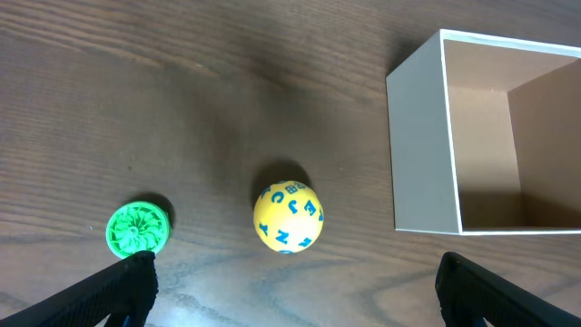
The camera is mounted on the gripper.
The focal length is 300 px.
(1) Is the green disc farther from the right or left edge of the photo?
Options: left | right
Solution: right
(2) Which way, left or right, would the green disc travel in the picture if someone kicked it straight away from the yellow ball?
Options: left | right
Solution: left
